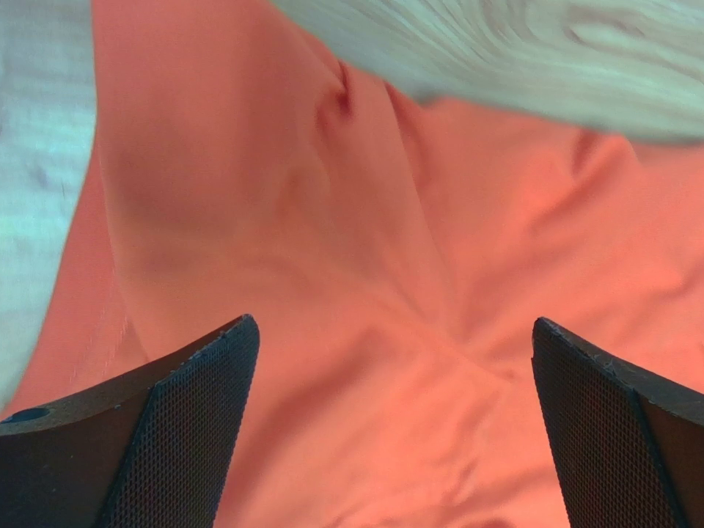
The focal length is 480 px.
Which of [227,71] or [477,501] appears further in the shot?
[477,501]

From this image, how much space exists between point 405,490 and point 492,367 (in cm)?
8.8

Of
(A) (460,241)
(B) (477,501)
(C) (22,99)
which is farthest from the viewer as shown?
(B) (477,501)

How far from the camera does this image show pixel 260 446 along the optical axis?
238 millimetres

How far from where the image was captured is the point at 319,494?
0.844ft

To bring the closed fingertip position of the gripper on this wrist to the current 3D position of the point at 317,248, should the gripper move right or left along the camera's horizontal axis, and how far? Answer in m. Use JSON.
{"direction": "left", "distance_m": 0.028}

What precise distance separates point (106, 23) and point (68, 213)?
69mm

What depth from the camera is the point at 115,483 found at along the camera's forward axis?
0.255 ft

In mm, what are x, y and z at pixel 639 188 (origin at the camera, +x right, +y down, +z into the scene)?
(166, -44, 259)

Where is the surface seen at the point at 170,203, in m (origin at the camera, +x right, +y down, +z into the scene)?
(-0.071, -0.024, 0.194)

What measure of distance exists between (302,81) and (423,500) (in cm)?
24.1

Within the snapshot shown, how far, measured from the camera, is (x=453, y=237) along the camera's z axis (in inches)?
9.25

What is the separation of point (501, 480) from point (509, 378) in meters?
0.07

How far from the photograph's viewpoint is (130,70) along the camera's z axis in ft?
0.58

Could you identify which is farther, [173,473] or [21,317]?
[21,317]

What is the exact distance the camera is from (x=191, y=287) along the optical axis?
20.6 cm

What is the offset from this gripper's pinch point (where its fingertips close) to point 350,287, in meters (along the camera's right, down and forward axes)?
(-0.013, -0.009, 0.079)

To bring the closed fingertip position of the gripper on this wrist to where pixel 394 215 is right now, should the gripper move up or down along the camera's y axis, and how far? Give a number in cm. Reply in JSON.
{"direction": "up", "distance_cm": 4.3}

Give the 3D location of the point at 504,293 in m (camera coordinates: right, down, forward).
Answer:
(0.084, 0.016, 0.254)

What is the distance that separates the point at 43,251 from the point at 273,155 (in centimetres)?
9.3

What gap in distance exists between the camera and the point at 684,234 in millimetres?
281

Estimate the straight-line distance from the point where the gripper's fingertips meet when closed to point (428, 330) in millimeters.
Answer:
103

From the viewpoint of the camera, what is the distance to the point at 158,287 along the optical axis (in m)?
0.20

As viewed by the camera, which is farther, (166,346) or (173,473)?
(166,346)

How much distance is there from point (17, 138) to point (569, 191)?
0.24m

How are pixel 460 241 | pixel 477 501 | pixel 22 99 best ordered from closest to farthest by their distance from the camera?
pixel 22 99 → pixel 460 241 → pixel 477 501

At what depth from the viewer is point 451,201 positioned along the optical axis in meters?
0.23
